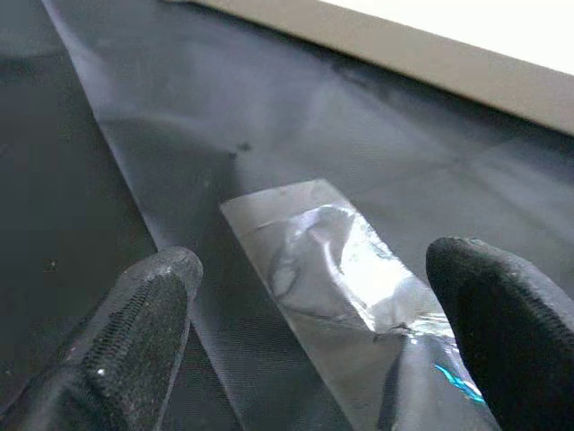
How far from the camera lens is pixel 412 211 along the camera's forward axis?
19.9cm

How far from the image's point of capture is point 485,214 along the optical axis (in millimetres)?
205

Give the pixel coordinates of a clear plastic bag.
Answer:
(350,277)

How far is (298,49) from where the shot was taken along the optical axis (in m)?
0.369

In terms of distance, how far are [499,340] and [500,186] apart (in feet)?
0.608

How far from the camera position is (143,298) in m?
0.071

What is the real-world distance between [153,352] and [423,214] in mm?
163

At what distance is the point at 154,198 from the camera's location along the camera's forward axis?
19.5 cm

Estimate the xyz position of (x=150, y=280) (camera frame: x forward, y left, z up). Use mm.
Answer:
(77, 29, -13)

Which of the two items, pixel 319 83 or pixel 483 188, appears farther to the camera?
pixel 319 83

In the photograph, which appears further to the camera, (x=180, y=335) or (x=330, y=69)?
(x=330, y=69)

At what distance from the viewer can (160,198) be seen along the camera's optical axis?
19.5cm

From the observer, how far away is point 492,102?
297 millimetres

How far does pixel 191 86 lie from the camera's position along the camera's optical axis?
0.295m

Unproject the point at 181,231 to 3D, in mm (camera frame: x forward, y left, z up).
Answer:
(177, 52, -7)

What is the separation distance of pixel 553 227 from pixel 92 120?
29.7 centimetres

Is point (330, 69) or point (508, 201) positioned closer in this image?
point (508, 201)

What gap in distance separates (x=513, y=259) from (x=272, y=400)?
0.083 meters
